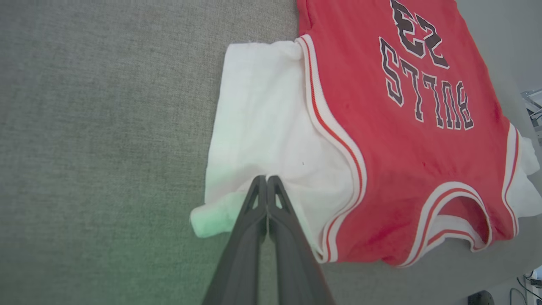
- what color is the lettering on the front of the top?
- The lettering is black with a pale outline.
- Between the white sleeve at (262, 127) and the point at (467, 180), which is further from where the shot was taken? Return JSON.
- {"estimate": "point at (467, 180)"}
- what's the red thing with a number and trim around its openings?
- It's a basketball jersey style top with white sleeves.
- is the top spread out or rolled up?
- It's spread out, with the front facing up.
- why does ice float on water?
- Ice is less dense than liquid water because water expands when it freezes.
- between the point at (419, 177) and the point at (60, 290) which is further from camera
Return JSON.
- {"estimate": "point at (419, 177)"}
